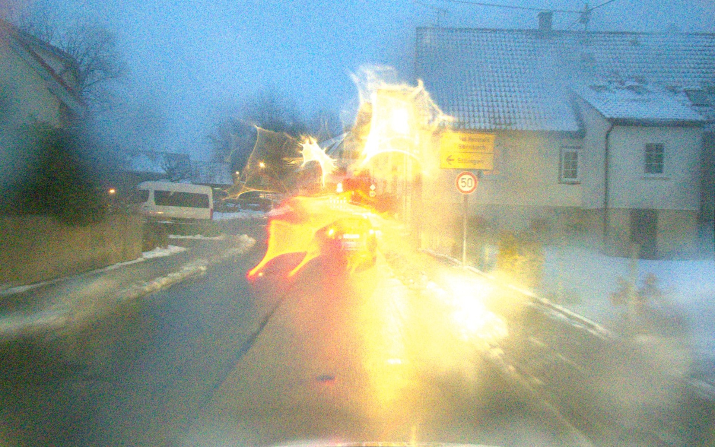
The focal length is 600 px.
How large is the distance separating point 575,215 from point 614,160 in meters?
3.52

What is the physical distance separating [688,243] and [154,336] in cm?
1958

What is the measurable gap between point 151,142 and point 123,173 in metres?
1.13

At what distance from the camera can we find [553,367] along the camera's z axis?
6116 millimetres

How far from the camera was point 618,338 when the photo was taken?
731cm

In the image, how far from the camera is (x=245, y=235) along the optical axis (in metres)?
32.4

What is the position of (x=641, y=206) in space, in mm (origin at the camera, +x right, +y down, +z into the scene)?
(9772, -447, 21104)

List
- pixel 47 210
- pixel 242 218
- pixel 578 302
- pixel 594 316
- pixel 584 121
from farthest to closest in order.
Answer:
pixel 242 218 → pixel 584 121 → pixel 47 210 → pixel 578 302 → pixel 594 316

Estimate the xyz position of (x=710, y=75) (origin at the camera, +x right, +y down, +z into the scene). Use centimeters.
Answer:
(1514, -601, 2621)

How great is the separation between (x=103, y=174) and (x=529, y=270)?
31.0 feet

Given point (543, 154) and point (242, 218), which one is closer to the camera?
point (543, 154)

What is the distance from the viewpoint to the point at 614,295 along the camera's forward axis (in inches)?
304

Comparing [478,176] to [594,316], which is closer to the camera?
[594,316]

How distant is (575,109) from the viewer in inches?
971

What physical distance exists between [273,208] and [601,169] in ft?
144

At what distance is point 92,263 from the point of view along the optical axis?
13.6m

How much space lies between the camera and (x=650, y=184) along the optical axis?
2110 cm

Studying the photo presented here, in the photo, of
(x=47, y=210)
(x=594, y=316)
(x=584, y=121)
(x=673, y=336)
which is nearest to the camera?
(x=673, y=336)

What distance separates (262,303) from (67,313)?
3.14 m

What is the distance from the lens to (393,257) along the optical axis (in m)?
20.1

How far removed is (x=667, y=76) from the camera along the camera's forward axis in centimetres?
2608

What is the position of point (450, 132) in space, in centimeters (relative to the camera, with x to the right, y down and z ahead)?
(237, -226, 1632)

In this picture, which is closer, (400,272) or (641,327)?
(641,327)
